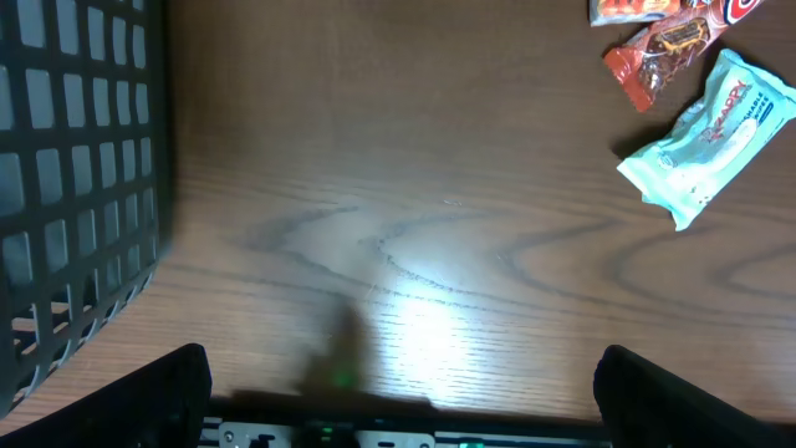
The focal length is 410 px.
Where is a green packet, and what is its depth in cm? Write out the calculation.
Location: (684, 167)
Opposite edges: (684, 113), (743, 167)
Apparent size = sqrt((743 - 684)^2 + (167 - 113)^2) = 80 px
Physical size ≈ 5.7 cm
Depth = focal length * physical size / apparent size = 410 * 5.7 / 80 = 29.2 cm
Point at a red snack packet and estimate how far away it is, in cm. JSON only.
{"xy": [644, 62], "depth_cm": 29.6}
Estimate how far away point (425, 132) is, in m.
0.325
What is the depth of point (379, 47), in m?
0.308
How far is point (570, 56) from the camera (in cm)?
30.9
